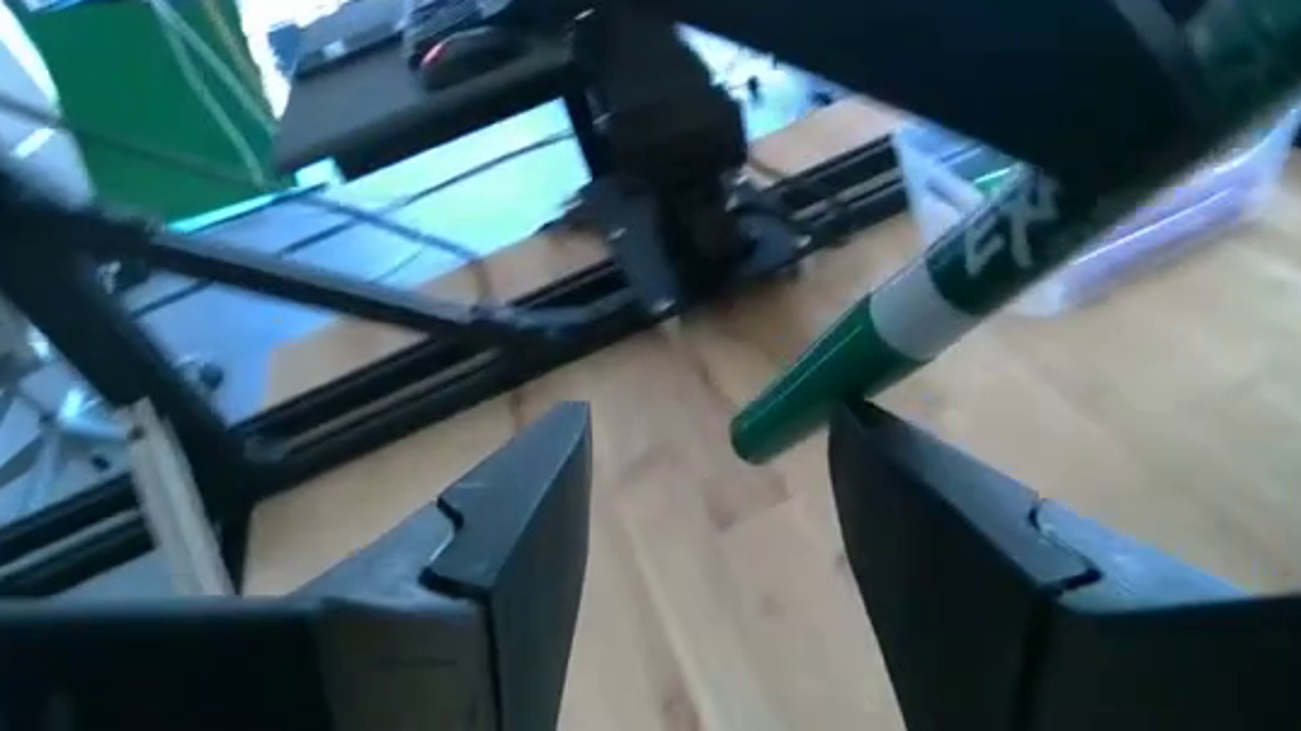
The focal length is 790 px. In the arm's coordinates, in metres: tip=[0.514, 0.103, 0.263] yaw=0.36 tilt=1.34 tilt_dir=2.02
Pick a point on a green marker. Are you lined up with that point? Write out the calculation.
Green marker: at (1265, 40)
Where the gripper would land, going straight down: below the picture
Error right in the picture ≈ 0.058 m
Error up in the picture ≈ -0.012 m (measured in the arm's xy plane; from this camera angle, the point appears above the landing spot)
Picture right, in the arm's axes = (cos(yaw), sin(yaw)) = (cos(0.36), sin(0.36)) = (0.936, 0.352)
Picture up, in the arm's axes = (-sin(yaw), cos(yaw)) = (-0.352, 0.936)
Move = error right × picture right + error up × picture up = 0.058 × (0.936, 0.352) + (-0.012) × (-0.352, 0.936) = (0.059, 0.009) m
Goal = tip + move = (0.514, 0.103) + (0.059, 0.009) = (0.573, 0.112) m
Length of the move = √(0.059² + 0.009²) = 0.060 m
Lined up (within 0.02 m)? 0.060 ≥ 0.02, so no
